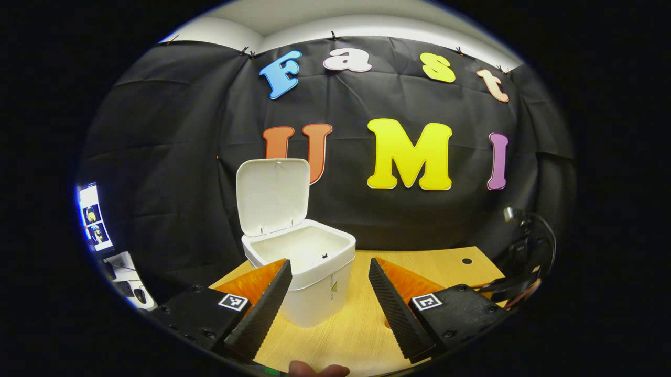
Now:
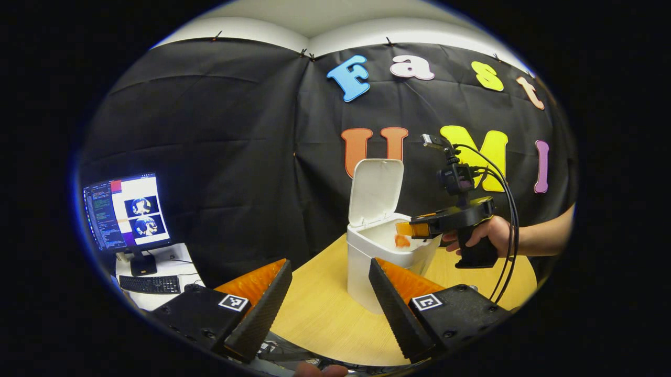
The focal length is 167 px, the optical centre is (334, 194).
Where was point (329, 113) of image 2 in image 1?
[255, 112]
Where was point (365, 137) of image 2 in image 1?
[286, 136]
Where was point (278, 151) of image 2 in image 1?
[201, 154]
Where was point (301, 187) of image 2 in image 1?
[224, 191]
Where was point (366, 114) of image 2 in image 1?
[290, 112]
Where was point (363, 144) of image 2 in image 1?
[283, 143]
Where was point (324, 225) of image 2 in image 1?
hidden
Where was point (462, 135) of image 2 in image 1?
[393, 128]
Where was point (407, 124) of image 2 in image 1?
[332, 120]
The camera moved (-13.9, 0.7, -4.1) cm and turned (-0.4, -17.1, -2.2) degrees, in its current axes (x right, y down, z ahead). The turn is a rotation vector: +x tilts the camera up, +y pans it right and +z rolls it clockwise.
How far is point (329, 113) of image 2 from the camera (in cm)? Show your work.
Same point in image 1: (255, 112)
Lens distortion: too large to triangulate
Depth ~ 79.3 cm
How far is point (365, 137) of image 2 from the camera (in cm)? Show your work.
Same point in image 1: (286, 136)
Lens distortion: too large to triangulate
Depth ~ 73.0 cm
